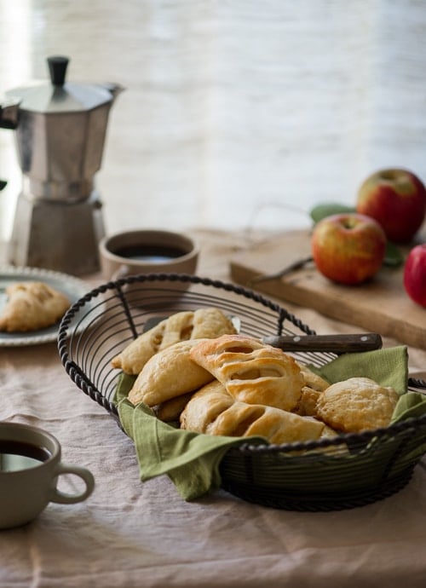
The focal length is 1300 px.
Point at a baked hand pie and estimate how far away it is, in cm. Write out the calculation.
Location: (247, 418)
Opposite edges: (186, 406), (336, 434)
Size in pixels = sqrt((336 - 186)**2 + (434 - 406)**2) = 153 px
Real size ~ 11.2 cm
Distance from the camera = focal length * real size / size in pixels = 1300 * 11.2 / 153 = 95.2 cm
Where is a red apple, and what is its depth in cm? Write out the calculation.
Location: (348, 247)
Opposite edges: (311, 241), (383, 253)
Size in pixels = sqrt((383 - 311)**2 + (253 - 241)**2) = 73 px
Real size ~ 7.9 cm
Distance from the camera = focal length * real size / size in pixels = 1300 * 7.9 / 73 = 140.7 cm
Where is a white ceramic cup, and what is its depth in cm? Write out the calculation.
Location: (146, 253)
Opposite edges: (100, 255), (198, 251)
Size in pixels = sqrt((198 - 100)**2 + (255 - 251)**2) = 98 px
Real size ~ 10.5 cm
Distance from the camera = focal length * real size / size in pixels = 1300 * 10.5 / 98 = 139.3 cm
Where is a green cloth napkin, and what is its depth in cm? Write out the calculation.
Location: (174, 448)
Opposite edges: (116, 397), (220, 479)
Size in pixels = sqrt((220 - 116)**2 + (479 - 397)**2) = 132 px
Real size ~ 9.8 cm
Distance from the camera = focal length * real size / size in pixels = 1300 * 9.8 / 132 = 96.5 cm
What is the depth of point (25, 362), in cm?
123.3
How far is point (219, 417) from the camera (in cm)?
96.0
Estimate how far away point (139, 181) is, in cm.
187.3
